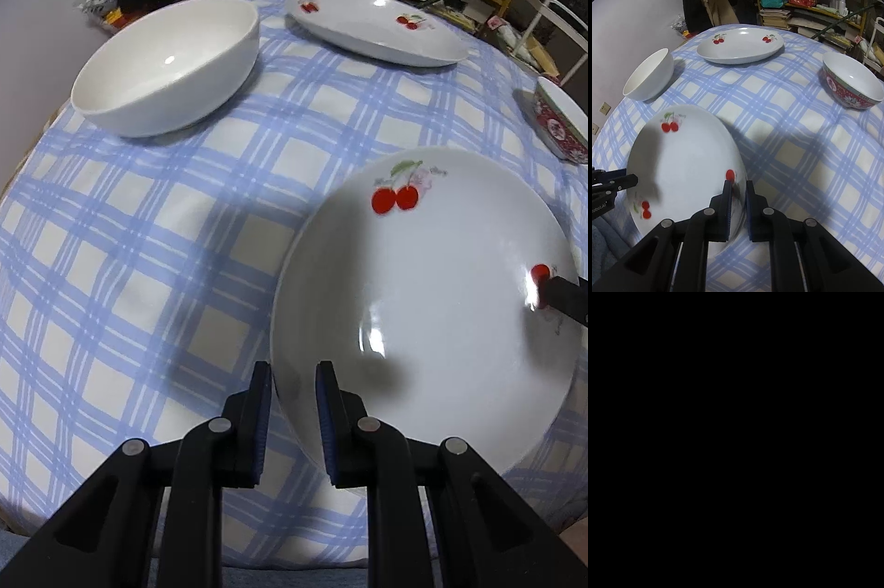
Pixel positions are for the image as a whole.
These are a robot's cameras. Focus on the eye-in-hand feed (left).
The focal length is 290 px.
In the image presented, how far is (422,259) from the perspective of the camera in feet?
0.484

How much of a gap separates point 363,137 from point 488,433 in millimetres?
204

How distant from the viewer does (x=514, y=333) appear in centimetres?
14.6

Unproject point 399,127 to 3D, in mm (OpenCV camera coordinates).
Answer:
(73, -117, 166)

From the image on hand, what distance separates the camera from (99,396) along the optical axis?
0.443ft

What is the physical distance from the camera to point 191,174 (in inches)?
6.24

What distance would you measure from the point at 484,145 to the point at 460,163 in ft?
0.277

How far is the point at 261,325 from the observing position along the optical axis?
149 mm

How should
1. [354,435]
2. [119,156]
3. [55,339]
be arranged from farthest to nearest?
1. [119,156]
2. [55,339]
3. [354,435]

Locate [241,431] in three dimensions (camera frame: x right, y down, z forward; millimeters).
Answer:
(-16, 41, 77)

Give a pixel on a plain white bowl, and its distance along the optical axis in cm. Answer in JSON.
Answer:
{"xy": [168, 65], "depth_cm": 17.4}

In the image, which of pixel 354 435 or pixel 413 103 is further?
pixel 413 103

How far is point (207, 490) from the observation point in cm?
5.1

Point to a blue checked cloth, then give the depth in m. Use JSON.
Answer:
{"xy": [123, 255], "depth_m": 0.150}

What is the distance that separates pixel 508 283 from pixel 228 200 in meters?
0.183

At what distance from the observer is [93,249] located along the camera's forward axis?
0.490 feet

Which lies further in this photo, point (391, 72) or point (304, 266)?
point (391, 72)

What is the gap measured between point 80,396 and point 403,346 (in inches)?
7.77

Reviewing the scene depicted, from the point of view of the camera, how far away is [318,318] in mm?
135
